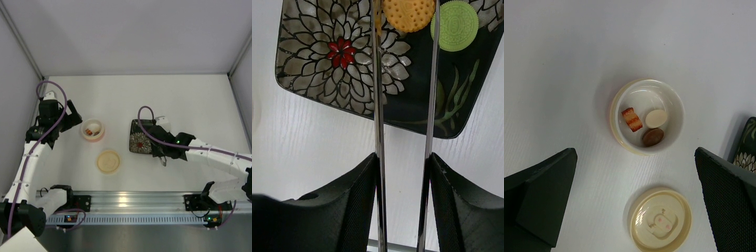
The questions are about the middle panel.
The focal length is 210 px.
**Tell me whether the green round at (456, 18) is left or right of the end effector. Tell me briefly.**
Right, that's it.

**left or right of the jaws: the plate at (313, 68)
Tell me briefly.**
Hmm, left.

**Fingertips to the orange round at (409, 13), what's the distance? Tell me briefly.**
My estimate: 131 mm.

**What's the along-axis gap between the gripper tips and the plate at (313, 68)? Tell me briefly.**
Around 96 mm forward.

